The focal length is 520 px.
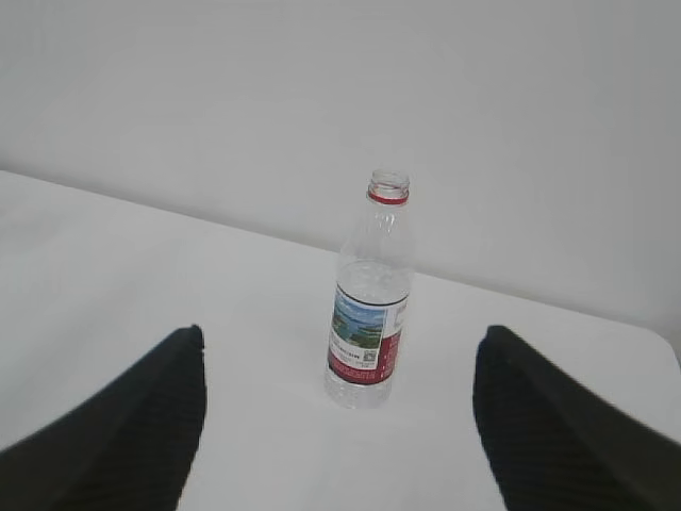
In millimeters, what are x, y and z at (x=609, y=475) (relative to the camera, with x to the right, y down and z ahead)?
(35, 31, 68)

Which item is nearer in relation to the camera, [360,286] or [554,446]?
[554,446]

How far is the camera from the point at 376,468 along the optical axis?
426 millimetres

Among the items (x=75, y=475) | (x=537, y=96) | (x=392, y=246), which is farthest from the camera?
(x=537, y=96)

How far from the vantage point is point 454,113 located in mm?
595

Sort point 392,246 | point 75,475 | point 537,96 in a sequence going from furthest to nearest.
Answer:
point 537,96
point 392,246
point 75,475

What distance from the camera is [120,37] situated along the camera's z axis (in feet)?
2.201

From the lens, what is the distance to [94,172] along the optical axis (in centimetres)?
79.7

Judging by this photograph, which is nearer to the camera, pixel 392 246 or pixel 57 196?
pixel 392 246

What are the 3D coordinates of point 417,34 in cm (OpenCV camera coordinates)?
(8.0, -21.7, 56.5)

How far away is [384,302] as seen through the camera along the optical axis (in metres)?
0.409

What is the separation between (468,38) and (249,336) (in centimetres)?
38.8

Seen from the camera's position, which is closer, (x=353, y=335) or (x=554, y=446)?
(x=554, y=446)

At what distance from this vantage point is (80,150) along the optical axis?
78.4 cm

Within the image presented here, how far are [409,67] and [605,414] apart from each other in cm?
54.9

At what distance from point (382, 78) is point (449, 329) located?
29.6cm

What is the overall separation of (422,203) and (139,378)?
591 millimetres

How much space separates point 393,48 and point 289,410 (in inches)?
15.48

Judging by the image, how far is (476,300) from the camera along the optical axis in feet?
2.114

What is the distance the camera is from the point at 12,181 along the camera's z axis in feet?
2.591

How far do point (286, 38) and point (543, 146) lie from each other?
12.47 inches

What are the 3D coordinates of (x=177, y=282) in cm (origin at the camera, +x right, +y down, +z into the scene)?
(-19.4, 5.5, 61.3)

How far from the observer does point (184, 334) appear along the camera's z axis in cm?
10.9
